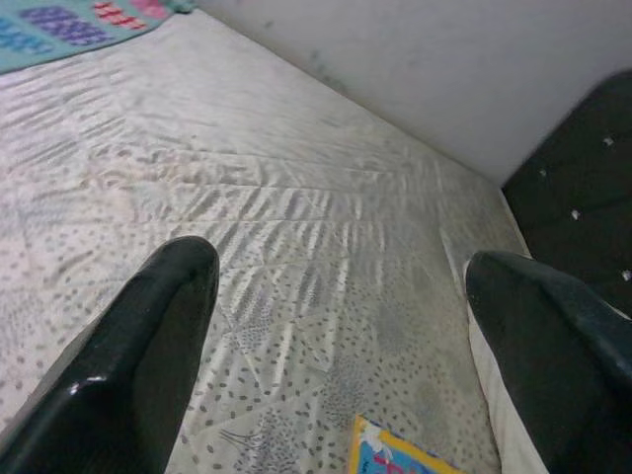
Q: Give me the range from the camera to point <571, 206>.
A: 1.110 m
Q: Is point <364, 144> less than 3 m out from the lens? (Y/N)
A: Y
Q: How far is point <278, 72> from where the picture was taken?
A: 1.252 m
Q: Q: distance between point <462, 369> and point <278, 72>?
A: 1.011 m
